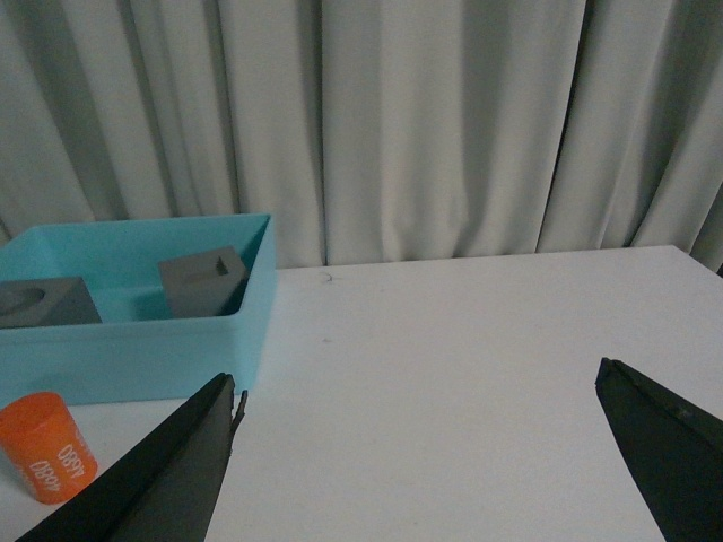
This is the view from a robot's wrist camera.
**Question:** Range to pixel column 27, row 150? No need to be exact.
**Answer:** From where the picture was taken, pixel column 27, row 150 is about 535 millimetres away.

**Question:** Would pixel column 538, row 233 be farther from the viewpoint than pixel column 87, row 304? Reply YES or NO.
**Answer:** YES.

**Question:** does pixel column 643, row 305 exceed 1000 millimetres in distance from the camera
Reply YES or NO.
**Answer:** NO.

